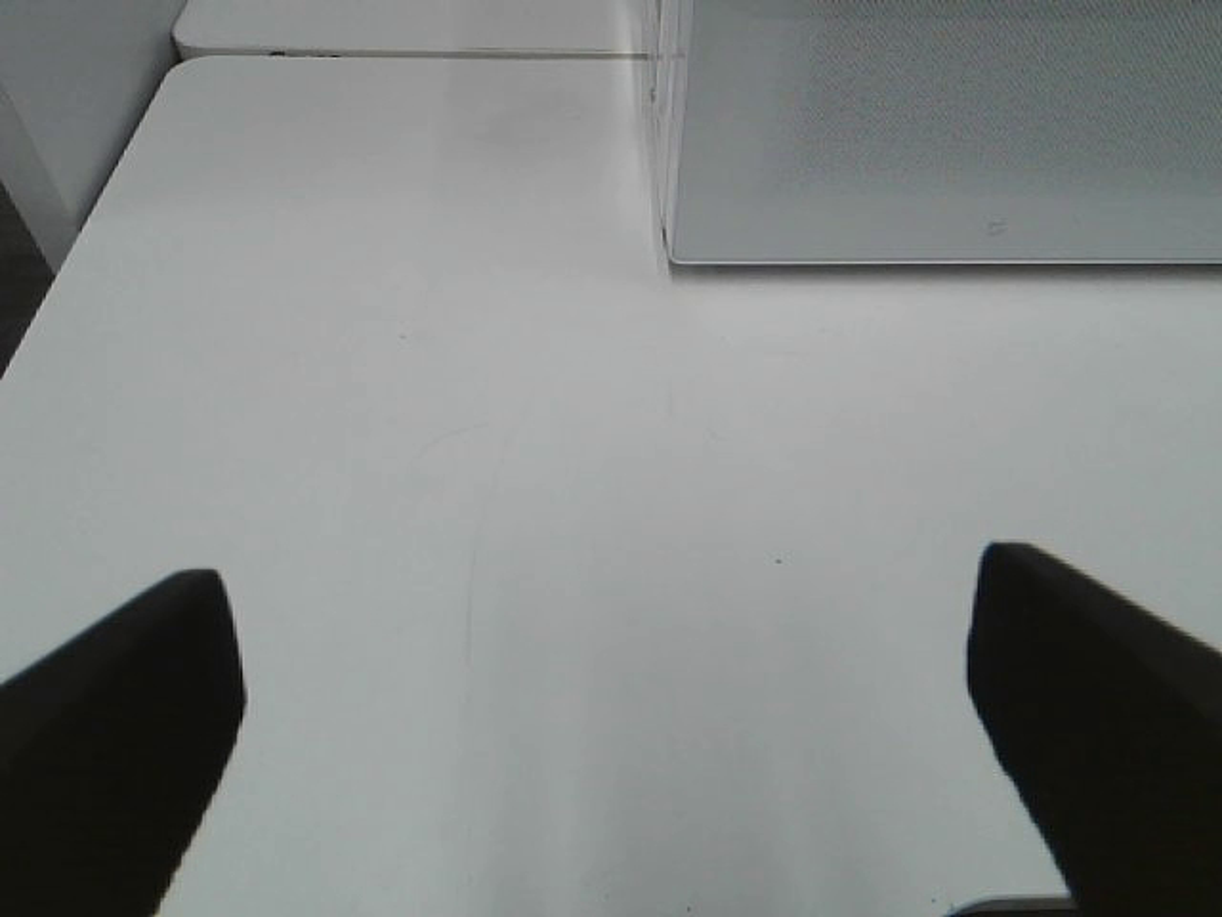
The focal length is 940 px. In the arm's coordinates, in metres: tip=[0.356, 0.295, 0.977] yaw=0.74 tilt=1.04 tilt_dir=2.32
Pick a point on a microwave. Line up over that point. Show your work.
Microwave: at (936, 134)
Where the gripper would land: below the picture
Offset right in the picture ≈ 0.163 m
Offset up in the picture ≈ 0.349 m
Picture right, in the arm's axes = (cos(yaw), sin(yaw)) = (cos(0.74), sin(0.74)) = (0.738, 0.674)
Picture up, in the arm's axes = (-sin(yaw), cos(yaw)) = (-0.674, 0.738)
Move = offset right × picture right + offset up × picture up = 0.163 × (0.738, 0.674) + 0.349 × (-0.674, 0.738) = (-0.115, 0.367) m
Goal = tip + move = (0.356, 0.295) + (-0.115, 0.367) = (0.241, 0.662) m
Length of the move = √((-0.115)² + 0.367²) = 0.385 m
Lined up to begin with (within 0.02 m)? 0.385 ≥ 0.02, so no
